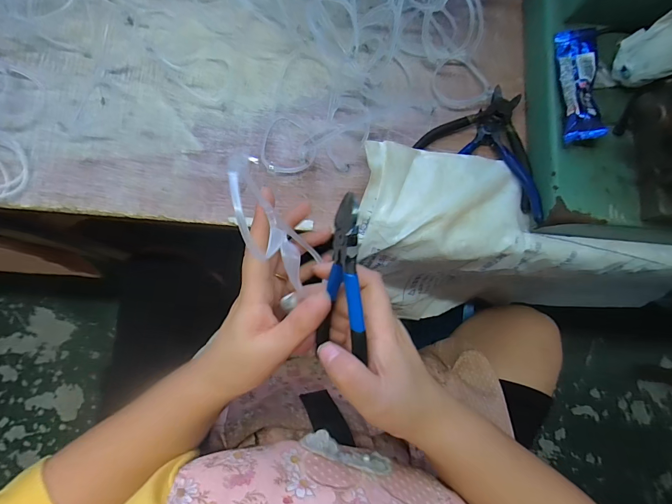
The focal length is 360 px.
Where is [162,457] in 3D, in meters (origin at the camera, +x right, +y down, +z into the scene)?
(-0.121, 0.143, 0.251)

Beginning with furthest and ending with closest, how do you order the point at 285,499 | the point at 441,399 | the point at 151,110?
1. the point at 151,110
2. the point at 441,399
3. the point at 285,499

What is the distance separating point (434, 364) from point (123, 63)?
530mm

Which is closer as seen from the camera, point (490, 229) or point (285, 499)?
point (285, 499)

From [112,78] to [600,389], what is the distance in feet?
4.409

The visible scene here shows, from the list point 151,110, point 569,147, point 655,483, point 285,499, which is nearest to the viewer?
point 285,499

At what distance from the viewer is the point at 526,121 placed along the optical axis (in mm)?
363

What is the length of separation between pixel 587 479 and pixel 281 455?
45.21 inches

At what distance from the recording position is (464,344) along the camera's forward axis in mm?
531

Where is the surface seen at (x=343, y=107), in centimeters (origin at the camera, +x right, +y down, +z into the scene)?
(0.7, -14.5, 36.1)

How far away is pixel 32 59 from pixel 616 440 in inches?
58.43

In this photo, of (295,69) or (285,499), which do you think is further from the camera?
(295,69)

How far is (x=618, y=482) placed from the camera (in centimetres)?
101.2

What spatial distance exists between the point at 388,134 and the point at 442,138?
0.179 feet

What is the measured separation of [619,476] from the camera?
1014 millimetres

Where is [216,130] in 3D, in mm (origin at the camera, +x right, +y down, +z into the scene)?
(-117, -119, 354)

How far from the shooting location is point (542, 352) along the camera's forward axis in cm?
53.4

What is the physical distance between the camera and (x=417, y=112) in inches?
14.34

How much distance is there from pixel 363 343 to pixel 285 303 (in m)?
0.067

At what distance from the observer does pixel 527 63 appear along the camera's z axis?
0.373m

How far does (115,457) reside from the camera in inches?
10.10

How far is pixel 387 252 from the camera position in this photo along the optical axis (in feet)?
1.160

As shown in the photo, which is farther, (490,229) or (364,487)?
(490,229)
